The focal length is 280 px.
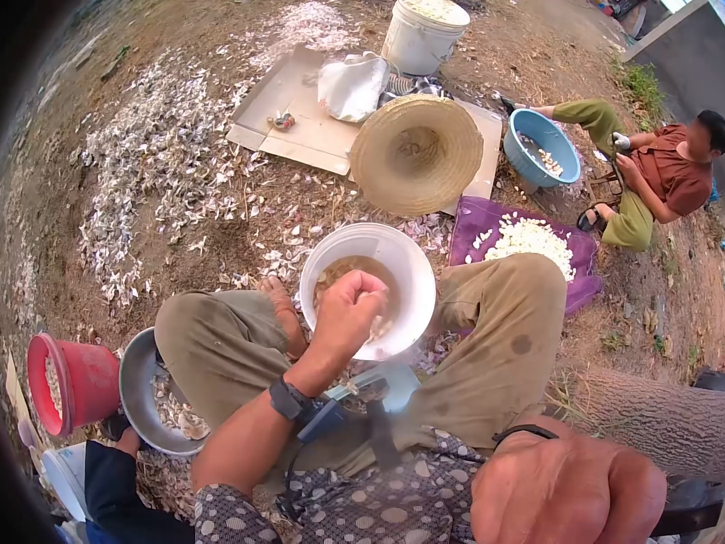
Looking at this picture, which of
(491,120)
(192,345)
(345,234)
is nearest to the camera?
(192,345)

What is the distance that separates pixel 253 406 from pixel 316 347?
0.107m

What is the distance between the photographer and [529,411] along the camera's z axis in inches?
13.24

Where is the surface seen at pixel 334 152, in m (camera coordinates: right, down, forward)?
(-0.107, -0.419, 0.923)

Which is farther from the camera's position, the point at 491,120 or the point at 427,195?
the point at 491,120

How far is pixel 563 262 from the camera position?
0.937 metres

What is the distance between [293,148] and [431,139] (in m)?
0.476

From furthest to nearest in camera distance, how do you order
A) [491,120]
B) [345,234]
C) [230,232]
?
[491,120], [230,232], [345,234]

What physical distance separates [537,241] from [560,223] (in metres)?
0.236

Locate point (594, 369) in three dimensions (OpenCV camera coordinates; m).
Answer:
(0.771, 0.330, 0.656)

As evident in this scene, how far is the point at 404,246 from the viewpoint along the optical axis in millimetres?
592

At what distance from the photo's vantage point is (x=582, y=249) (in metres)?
0.990

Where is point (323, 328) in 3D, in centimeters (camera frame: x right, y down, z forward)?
(-4.6, 6.5, 31.8)

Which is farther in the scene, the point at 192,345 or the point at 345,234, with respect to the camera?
the point at 345,234

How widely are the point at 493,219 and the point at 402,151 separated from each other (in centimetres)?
41.4

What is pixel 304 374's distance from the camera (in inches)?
11.47

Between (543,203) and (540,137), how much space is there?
33.3 centimetres

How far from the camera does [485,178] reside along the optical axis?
93.9 cm

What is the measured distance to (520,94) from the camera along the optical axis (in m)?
1.163

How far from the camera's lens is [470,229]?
908mm

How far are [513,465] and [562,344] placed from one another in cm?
110.7

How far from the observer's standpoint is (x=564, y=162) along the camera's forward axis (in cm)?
93.4
